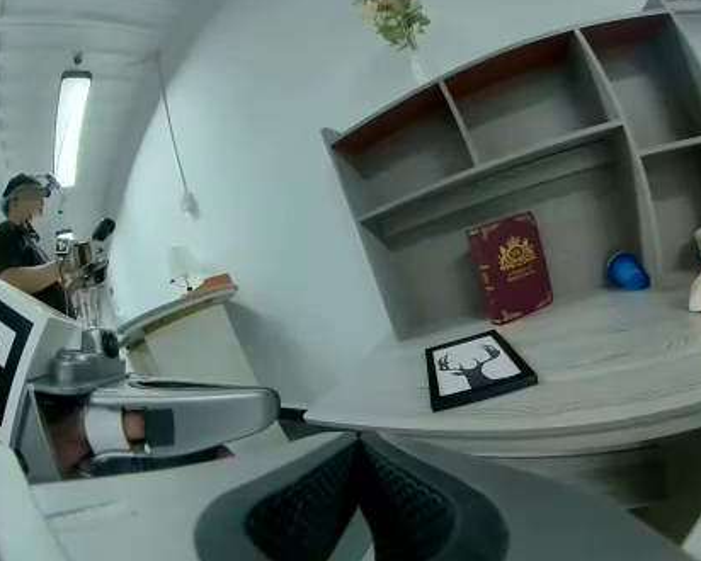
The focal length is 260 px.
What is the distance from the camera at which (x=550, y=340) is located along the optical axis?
36.4 cm

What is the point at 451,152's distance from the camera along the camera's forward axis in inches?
23.47

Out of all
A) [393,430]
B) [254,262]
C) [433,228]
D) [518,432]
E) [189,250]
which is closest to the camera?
[518,432]

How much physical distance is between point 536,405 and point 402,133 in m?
0.686

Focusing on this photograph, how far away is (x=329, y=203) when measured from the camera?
0.834 meters

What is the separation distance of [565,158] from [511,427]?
0.576m

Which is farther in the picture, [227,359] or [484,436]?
[227,359]

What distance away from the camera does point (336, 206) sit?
0.824 meters

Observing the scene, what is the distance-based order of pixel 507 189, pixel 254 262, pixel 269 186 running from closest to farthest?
pixel 507 189
pixel 269 186
pixel 254 262

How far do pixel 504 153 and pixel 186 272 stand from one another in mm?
1507

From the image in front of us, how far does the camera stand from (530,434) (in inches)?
8.72

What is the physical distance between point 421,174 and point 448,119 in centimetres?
15.6

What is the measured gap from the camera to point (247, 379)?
837 millimetres

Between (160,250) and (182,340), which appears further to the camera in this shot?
(160,250)

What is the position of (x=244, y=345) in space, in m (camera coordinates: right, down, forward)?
(-0.591, 0.352, 1.340)

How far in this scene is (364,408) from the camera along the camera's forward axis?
397mm

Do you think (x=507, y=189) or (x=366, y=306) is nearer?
(x=507, y=189)

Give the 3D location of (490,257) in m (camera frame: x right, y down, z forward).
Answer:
(0.296, -0.054, 0.505)

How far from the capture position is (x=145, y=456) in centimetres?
8.8

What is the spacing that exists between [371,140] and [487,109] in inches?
12.02

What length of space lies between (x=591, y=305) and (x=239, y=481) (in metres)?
0.634

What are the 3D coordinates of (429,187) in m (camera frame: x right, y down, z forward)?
(0.166, -0.200, 0.526)

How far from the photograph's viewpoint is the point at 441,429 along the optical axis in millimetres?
281
